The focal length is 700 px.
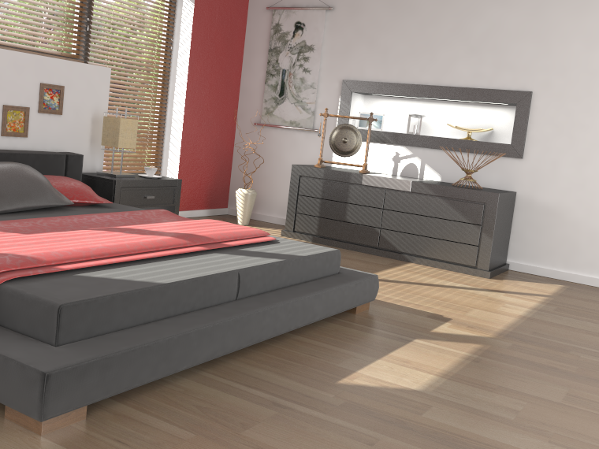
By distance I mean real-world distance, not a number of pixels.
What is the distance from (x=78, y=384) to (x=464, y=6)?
15.2 ft

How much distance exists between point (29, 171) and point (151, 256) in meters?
1.38

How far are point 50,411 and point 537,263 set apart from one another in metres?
4.32

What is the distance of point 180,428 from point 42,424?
0.39m

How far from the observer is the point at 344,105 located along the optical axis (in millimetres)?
6114

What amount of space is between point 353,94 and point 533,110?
153 centimetres

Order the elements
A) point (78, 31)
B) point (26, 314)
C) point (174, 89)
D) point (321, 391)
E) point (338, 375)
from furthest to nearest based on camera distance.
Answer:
point (174, 89)
point (78, 31)
point (338, 375)
point (321, 391)
point (26, 314)

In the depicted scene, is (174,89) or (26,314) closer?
(26,314)

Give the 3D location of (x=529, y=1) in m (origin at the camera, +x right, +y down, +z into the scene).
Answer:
(1.73, -1.69, 5.31)

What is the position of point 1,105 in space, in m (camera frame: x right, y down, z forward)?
(-1.89, -0.76, 4.32)

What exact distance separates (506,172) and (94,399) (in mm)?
4194

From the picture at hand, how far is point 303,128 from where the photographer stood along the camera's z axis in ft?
20.7

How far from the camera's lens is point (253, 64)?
658 cm

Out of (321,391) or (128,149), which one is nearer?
(321,391)

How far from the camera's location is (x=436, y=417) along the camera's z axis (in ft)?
7.80

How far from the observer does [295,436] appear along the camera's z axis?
6.87 ft

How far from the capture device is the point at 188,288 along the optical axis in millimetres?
2561

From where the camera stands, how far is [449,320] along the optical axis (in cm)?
370

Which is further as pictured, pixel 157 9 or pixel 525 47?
pixel 157 9

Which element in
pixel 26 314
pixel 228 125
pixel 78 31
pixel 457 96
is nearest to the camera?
pixel 26 314

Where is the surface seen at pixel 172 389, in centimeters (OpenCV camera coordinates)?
(-42, 55, 232)

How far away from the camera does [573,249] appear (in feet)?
17.3

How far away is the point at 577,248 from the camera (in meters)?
5.26
